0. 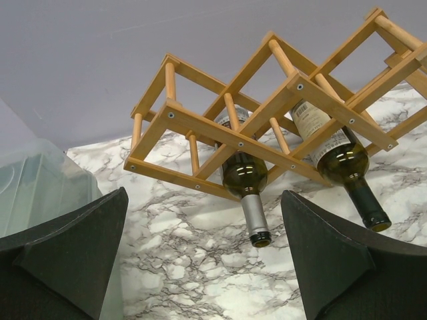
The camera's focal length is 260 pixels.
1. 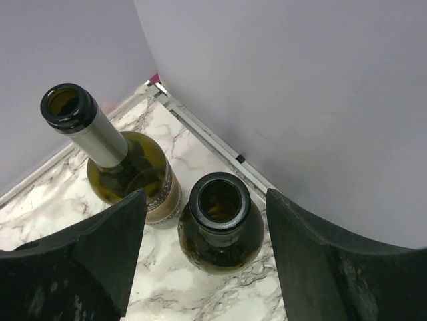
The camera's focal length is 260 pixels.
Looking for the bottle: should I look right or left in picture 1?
left
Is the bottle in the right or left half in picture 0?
right
